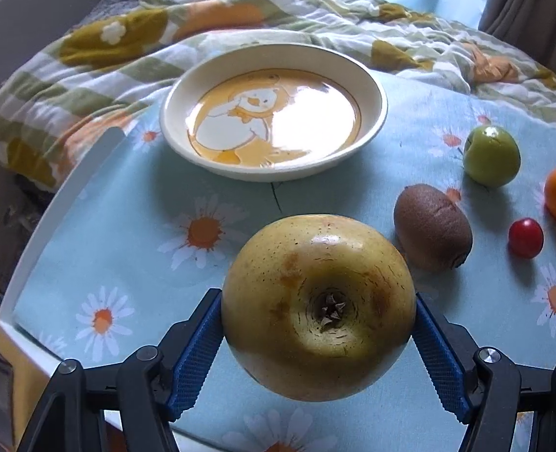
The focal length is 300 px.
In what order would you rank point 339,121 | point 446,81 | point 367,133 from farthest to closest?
point 446,81 → point 339,121 → point 367,133

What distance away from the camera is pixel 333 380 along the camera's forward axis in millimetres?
77

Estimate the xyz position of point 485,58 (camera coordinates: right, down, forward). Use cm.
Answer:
(61.4, -51.5, 64.7)

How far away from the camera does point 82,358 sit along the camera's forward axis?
0.163 m

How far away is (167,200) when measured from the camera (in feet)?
0.751

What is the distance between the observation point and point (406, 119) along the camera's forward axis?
270 millimetres

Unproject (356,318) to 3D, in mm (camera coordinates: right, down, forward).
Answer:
(21, 26, 79)

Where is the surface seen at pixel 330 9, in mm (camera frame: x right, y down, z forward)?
(140, -677, 754)

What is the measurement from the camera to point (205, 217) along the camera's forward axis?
219mm

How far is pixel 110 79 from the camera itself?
61.7 cm

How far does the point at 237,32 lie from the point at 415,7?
102.8cm

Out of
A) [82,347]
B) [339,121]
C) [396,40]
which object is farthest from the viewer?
[396,40]

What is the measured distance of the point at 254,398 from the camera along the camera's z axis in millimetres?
151

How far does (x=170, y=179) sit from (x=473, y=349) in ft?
0.781

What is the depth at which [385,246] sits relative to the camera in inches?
3.59

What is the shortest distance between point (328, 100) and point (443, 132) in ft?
0.399

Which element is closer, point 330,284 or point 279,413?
point 330,284

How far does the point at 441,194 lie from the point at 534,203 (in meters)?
0.136

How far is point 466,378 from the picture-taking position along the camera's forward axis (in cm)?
6.0

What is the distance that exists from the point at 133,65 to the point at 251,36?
0.315 meters

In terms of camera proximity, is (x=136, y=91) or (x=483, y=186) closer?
(x=483, y=186)

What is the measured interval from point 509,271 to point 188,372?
22.6 cm
